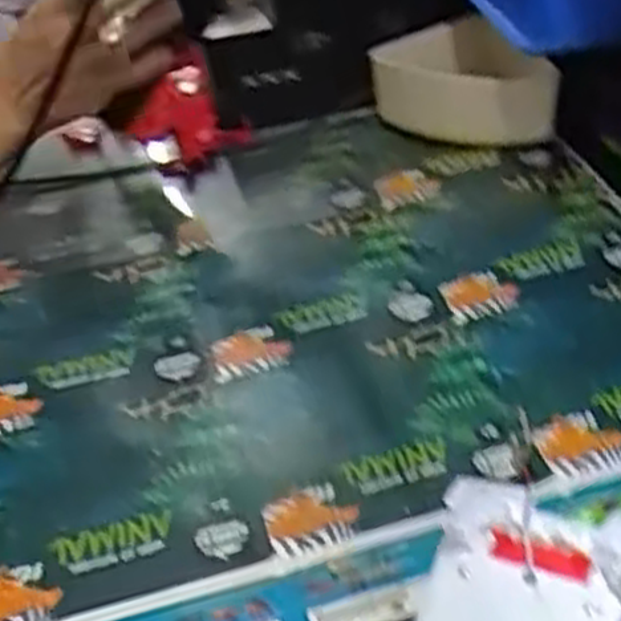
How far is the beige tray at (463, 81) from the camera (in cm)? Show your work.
Opposite edges: (372, 81), (559, 81)
Real size ~ 14.6 cm
Size in the image = 559 - 372 = 187 px
Focal length ~ 1010 px
Depth = focal length * real size / size in the image = 1010 * 14.6 / 187 = 78.9 cm
